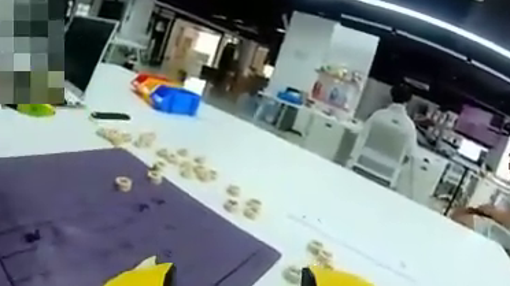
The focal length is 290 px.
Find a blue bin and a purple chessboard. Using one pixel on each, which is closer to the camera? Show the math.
Blue bin: pixel (172, 100), depth ≈ 100.7 cm
Purple chessboard: pixel (54, 230), depth ≈ 28.0 cm
Depths: 28.0 < 100.7
Answer: purple chessboard
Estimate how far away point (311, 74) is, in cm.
504.3
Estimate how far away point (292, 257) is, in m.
0.406
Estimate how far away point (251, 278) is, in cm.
33.3
